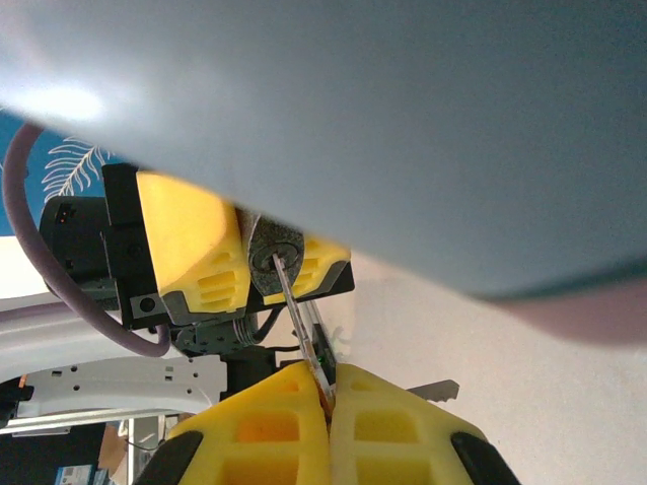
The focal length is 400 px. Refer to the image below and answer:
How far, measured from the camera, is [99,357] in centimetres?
31.4

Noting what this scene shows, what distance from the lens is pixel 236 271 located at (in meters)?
0.11

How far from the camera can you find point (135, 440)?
0.91 m

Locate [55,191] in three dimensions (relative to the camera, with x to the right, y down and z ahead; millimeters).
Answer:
(-463, -88, 679)

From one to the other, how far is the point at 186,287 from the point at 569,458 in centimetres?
13.9

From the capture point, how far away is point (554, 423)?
0.467 feet

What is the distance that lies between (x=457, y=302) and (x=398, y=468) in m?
0.16

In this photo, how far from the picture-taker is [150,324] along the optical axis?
169 mm

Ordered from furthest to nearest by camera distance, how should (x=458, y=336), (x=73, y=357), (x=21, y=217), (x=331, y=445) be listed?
(x=73, y=357), (x=458, y=336), (x=21, y=217), (x=331, y=445)

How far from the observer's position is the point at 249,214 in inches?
3.63

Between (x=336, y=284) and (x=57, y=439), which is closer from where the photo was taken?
(x=336, y=284)

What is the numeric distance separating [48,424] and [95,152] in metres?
0.55

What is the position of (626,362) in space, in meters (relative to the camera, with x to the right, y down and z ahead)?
(0.087, 0.035, 0.114)

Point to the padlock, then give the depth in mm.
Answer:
(276, 253), 101 mm

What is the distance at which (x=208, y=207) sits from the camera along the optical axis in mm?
98

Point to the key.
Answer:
(300,328)

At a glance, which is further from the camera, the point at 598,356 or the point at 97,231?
the point at 97,231

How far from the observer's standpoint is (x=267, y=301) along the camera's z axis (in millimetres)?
145

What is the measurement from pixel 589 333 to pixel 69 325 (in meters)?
0.32
